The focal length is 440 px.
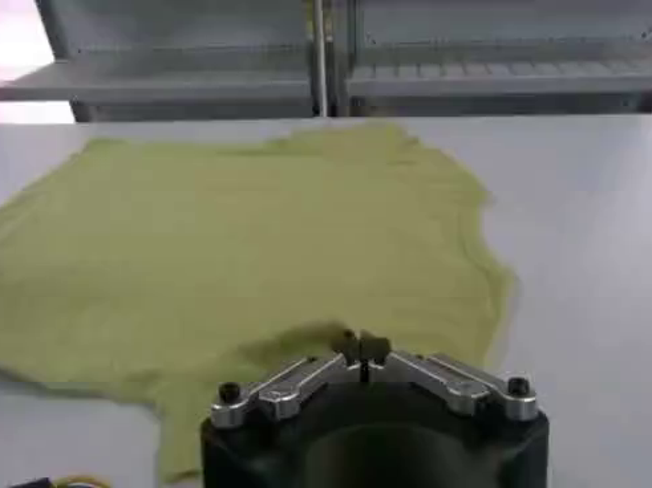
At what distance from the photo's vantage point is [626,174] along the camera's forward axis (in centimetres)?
48.4

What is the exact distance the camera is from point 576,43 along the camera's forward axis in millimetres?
1255

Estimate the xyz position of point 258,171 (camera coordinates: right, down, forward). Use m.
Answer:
(-0.080, -0.086, 0.535)

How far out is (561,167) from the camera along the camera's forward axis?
50.9 centimetres

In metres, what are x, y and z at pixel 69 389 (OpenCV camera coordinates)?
(-0.166, 0.094, 0.290)

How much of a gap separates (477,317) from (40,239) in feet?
1.36

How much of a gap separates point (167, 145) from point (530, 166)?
47.6 centimetres

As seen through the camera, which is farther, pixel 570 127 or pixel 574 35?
pixel 574 35

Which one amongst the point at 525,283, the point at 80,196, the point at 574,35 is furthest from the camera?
the point at 574,35

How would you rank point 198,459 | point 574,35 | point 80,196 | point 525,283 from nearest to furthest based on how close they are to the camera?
1. point 198,459
2. point 525,283
3. point 80,196
4. point 574,35

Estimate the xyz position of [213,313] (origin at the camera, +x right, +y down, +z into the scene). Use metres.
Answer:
(-0.085, 0.053, 0.338)

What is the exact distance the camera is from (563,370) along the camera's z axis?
0.903 feet

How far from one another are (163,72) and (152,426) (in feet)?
3.96

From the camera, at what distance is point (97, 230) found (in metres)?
0.45

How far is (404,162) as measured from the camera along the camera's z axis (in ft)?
1.75

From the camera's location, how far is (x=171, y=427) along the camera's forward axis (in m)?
0.26

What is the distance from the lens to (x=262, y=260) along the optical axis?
38.9 cm

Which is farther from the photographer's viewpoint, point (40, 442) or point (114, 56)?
point (114, 56)

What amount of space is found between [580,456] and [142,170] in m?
0.54

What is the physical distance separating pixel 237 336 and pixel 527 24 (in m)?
1.36

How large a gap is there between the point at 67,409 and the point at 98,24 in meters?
1.53

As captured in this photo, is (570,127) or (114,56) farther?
(114,56)

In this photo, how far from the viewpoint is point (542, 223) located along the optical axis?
41.3 cm
